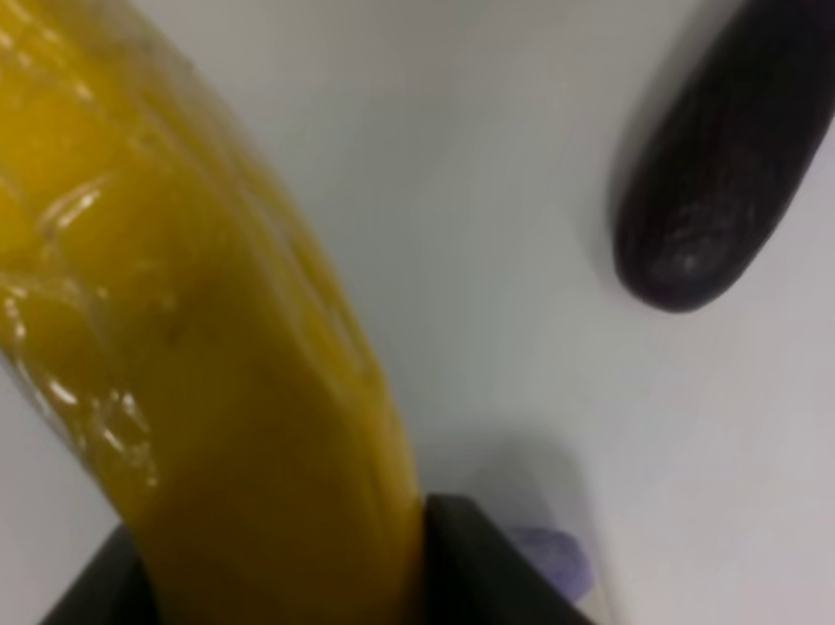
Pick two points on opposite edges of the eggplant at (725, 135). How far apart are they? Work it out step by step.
Physical span: about 4.3 cm
Edges: (674, 108), (802, 176)
Span in the image = sqrt((802 - 674)^2 + (176 - 108)^2) = 145 px
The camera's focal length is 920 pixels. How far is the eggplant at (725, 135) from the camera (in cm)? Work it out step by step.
Depth = focal length * physical span / span in the image = 920 * 4.3 / 145 = 27.3 cm
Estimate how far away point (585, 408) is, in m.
0.31
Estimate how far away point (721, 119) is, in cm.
27.2
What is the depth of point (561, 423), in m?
0.31
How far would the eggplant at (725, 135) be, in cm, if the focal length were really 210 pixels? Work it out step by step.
Depth = focal length * physical span / span in the image = 210 * 4.3 / 145 = 6.2 cm
